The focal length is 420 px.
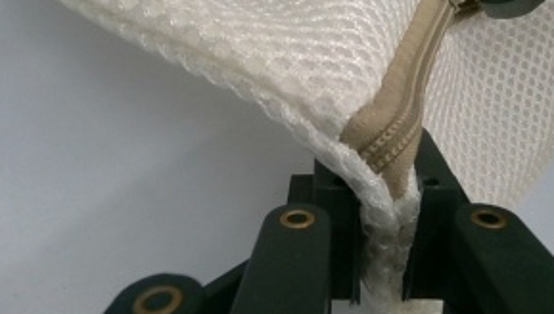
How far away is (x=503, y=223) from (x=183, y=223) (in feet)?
0.255

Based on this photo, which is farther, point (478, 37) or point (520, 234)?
point (478, 37)

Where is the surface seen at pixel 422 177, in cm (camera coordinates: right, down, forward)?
(2.7, 0.4, 7.5)

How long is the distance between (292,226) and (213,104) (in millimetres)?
73

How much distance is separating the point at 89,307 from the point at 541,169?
0.504 feet

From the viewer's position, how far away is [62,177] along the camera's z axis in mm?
109

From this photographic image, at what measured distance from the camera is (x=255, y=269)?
0.192 feet

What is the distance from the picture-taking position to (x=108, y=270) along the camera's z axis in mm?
103

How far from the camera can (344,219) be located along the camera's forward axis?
79mm

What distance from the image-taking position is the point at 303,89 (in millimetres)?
80

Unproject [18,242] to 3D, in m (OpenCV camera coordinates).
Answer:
(-0.057, 0.019, 0.101)

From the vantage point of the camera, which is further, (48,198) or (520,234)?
(48,198)

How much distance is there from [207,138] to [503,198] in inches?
3.81

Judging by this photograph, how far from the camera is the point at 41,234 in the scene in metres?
0.103

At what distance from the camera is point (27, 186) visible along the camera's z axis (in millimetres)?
107

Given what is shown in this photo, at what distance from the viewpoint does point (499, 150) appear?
13.8 cm
